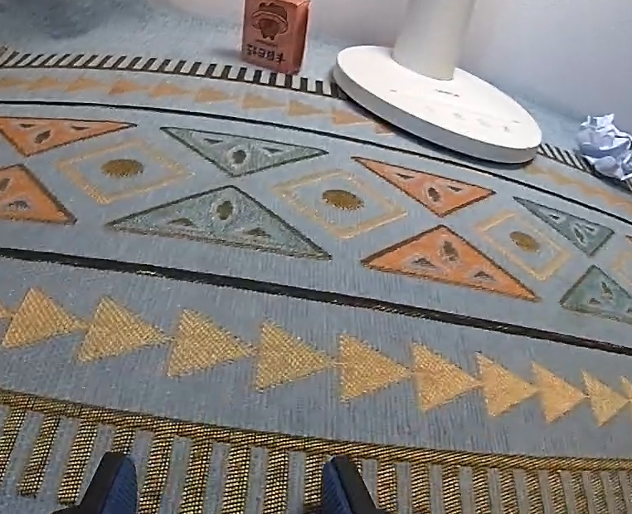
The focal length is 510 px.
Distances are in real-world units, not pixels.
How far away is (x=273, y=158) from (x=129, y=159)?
0.229 feet

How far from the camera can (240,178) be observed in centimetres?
23.0

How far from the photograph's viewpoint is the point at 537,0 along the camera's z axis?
403mm

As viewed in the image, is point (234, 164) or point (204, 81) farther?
point (204, 81)

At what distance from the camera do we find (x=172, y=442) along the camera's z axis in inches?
4.96

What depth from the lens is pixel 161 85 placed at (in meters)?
0.29

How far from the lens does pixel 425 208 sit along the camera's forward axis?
250 mm

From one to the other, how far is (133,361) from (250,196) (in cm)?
10.1

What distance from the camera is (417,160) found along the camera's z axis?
0.944ft

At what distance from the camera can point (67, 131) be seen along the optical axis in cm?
23.6

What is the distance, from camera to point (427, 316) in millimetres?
190

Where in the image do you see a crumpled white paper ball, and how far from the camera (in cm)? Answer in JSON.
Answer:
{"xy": [609, 144], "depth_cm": 35.6}

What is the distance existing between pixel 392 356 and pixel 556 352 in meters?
0.08

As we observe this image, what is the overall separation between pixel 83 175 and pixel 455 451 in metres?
0.19

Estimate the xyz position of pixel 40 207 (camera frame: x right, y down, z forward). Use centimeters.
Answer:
(-11.1, -2.4, 18.6)

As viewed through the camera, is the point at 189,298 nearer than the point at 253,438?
No

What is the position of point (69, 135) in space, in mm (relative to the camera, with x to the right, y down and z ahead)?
(-121, -65, 232)
